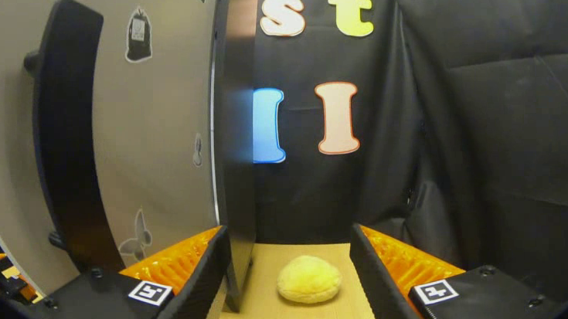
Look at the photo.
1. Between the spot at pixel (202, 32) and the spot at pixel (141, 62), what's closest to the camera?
the spot at pixel (141, 62)
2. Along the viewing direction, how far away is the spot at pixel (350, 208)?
~0.852 m
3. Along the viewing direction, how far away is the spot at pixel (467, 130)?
~0.521 m
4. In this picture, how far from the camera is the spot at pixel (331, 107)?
~0.803 m
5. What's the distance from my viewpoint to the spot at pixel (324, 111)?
~0.805 m
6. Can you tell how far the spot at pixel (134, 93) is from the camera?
~0.156 m
